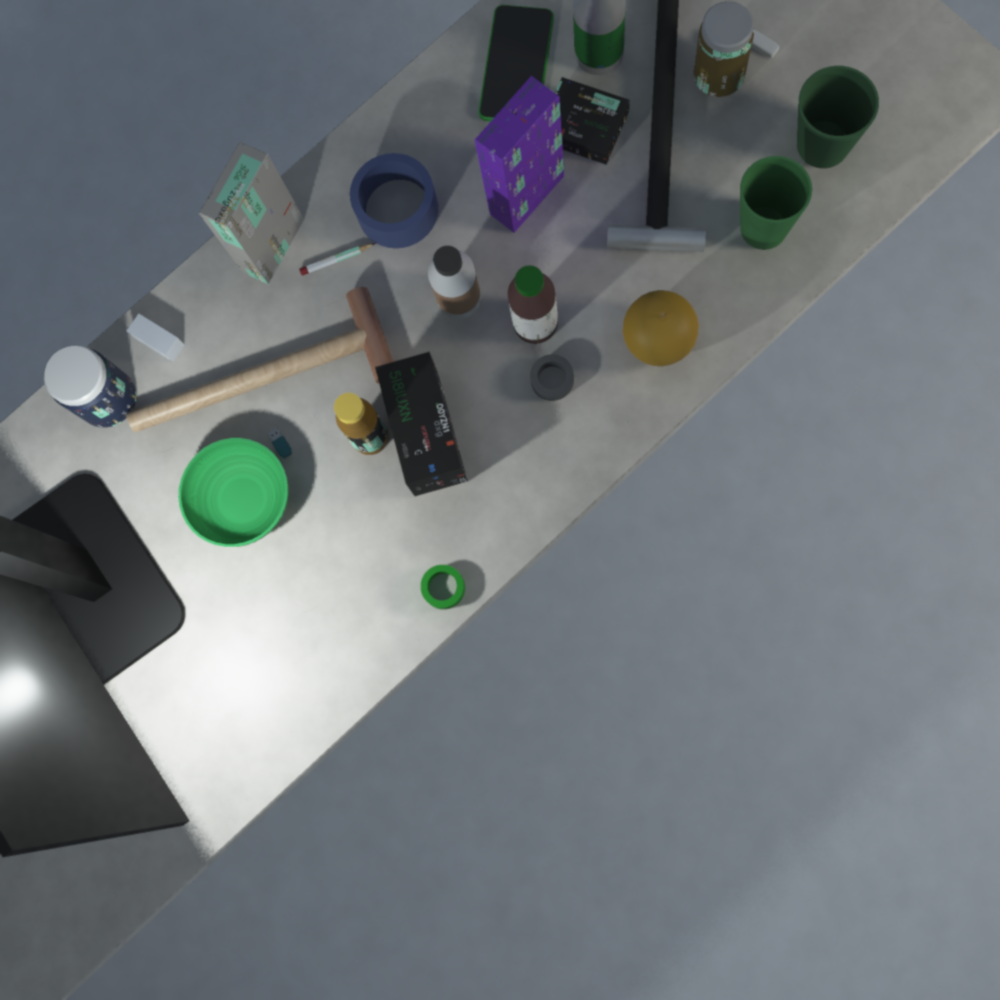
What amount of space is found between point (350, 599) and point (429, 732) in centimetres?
87.6

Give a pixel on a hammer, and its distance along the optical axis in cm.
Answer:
[660, 154], 145.4 cm

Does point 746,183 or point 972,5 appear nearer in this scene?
point 746,183

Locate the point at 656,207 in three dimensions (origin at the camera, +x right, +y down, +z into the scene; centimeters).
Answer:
(17.7, -33.2, 144.2)

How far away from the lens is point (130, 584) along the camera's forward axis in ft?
4.66

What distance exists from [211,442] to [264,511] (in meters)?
0.10

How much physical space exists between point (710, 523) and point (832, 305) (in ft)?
1.52

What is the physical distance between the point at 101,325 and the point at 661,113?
4.447ft

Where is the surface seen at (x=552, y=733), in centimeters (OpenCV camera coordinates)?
(9.1, 40.6, 221.3)

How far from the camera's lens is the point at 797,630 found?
221.5cm

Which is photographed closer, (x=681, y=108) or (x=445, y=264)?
(x=445, y=264)

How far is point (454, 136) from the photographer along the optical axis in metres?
1.51

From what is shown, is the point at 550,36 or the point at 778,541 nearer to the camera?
the point at 550,36

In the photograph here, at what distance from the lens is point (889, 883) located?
2.12m

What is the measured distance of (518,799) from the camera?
219.6 centimetres

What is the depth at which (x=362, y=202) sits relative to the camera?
147.4 centimetres

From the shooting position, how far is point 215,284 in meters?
1.49

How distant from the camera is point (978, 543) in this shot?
87.42 inches

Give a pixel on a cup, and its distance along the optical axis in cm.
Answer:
[772,200], 143.8 cm
